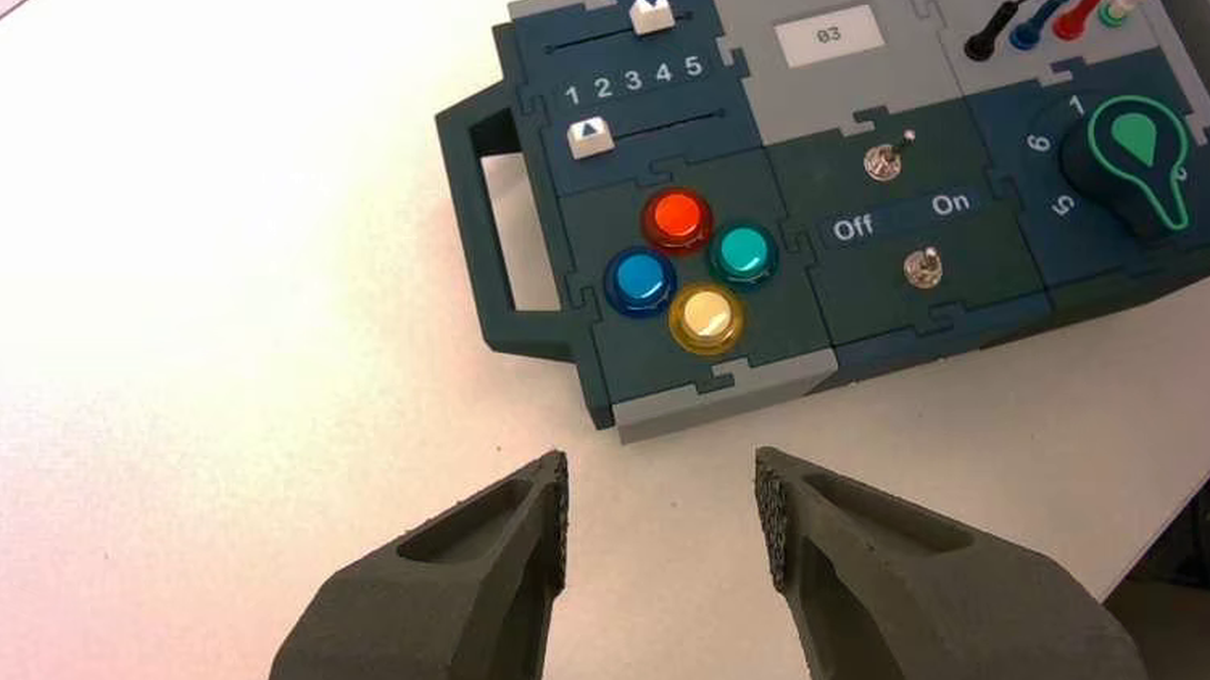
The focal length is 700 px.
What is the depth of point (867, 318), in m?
0.309
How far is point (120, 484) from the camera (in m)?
0.393
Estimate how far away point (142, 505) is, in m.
0.390
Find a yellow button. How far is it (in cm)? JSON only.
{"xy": [706, 318], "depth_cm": 30.3}
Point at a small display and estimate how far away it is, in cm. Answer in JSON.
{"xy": [830, 33], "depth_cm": 34.2}
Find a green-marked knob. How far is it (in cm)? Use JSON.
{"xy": [1135, 160], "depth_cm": 29.8}
